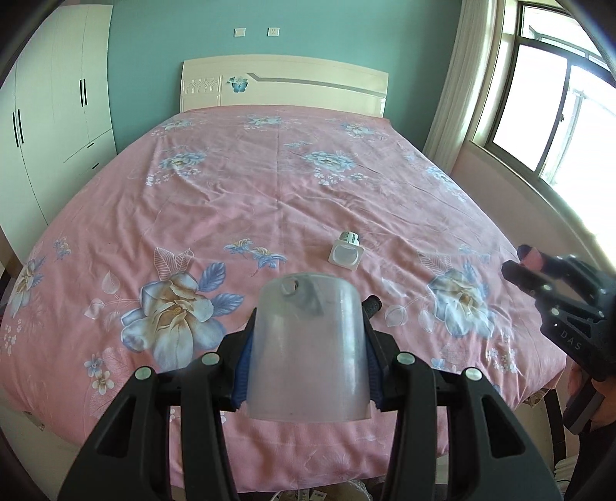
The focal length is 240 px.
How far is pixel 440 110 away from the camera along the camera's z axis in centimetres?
159.4

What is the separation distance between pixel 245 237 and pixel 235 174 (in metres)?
0.34

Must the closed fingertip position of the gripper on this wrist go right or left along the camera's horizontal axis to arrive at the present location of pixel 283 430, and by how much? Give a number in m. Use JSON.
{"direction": "left", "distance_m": 0.036}

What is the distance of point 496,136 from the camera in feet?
4.31

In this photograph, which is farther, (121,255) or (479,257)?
(479,257)

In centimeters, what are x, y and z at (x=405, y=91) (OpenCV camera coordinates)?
(87.9, -153.3, 166.9)

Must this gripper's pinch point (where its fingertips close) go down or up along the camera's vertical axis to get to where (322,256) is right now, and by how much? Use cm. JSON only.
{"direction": "up", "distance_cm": 3.4}

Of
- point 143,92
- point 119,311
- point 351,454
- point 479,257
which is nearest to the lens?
point 351,454

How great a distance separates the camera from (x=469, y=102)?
1.25 meters

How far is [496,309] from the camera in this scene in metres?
0.46

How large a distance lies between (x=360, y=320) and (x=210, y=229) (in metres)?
0.50

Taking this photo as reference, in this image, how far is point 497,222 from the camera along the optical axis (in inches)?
51.33

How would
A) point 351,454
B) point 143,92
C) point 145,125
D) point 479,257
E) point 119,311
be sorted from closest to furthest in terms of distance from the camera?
point 351,454, point 119,311, point 479,257, point 143,92, point 145,125

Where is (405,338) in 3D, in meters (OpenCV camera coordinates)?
(0.170, 0.147, 0.380)

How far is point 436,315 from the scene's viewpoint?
0.42 metres

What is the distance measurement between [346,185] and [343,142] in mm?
530

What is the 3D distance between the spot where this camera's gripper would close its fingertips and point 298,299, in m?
0.05

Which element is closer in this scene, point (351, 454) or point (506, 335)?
point (351, 454)

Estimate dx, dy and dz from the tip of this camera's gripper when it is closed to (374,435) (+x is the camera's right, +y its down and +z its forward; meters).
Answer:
(0.094, 0.227, 0.131)

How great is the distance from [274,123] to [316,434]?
1.49 m

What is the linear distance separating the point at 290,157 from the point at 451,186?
760 millimetres

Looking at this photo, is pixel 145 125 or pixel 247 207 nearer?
pixel 247 207

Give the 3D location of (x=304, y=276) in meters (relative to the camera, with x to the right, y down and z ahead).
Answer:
(-0.002, 0.008, 0.090)

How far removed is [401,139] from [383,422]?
5.482 ft

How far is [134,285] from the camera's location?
15.01 inches

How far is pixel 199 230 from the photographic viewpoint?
1.677 feet

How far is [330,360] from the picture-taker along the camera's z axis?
0.07 m
